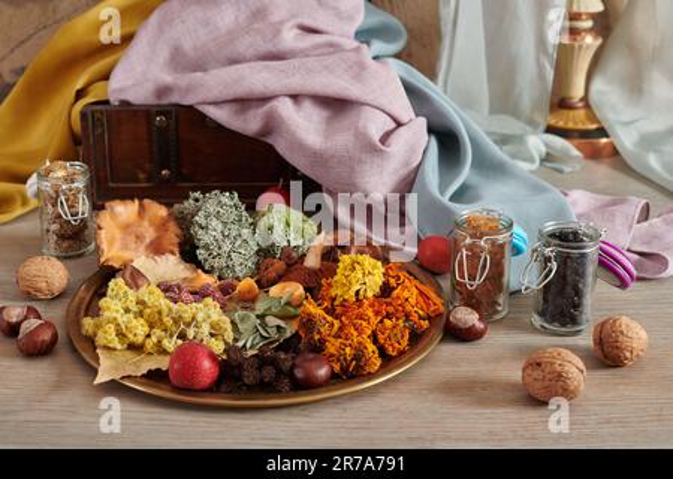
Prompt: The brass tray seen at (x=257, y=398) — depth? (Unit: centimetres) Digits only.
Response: 107.2

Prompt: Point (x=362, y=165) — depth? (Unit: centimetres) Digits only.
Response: 132.9

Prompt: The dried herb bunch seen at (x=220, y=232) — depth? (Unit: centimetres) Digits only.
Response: 124.0

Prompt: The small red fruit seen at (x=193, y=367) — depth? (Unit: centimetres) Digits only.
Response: 107.5

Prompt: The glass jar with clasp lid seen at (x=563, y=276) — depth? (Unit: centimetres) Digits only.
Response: 116.2

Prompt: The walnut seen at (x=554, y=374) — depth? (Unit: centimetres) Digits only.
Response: 107.9

